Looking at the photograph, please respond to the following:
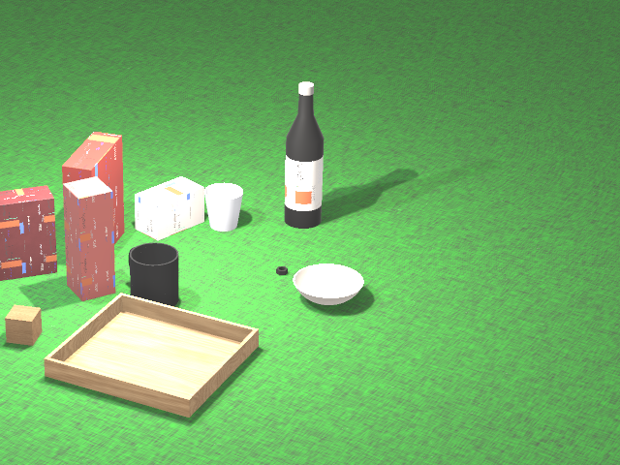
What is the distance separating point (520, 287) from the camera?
340.2cm

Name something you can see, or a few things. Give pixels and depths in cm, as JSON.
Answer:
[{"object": "mug", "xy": [155, 272], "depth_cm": 324.6}, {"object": "cube", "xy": [23, 325], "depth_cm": 314.6}]

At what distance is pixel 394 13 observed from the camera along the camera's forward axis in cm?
472.4

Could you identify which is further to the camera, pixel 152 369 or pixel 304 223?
pixel 304 223

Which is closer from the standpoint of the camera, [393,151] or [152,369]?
[152,369]

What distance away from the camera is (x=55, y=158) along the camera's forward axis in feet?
12.665

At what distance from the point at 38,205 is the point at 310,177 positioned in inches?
22.08

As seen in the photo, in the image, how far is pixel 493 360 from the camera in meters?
3.159

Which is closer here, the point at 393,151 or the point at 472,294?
the point at 472,294

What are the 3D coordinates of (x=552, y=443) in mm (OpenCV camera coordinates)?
(403, 350, 2932)

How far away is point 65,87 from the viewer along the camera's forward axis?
421.2cm

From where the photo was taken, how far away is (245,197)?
146.32 inches

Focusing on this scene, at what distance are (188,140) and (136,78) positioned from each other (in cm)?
38.2

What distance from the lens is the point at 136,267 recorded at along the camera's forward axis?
10.677ft

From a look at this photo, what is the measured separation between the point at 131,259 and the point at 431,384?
2.000 ft

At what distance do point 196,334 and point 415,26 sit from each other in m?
1.677

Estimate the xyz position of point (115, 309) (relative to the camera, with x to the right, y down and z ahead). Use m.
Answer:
(-0.357, 0.142, 3.249)

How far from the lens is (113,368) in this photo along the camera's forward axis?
121.87 inches
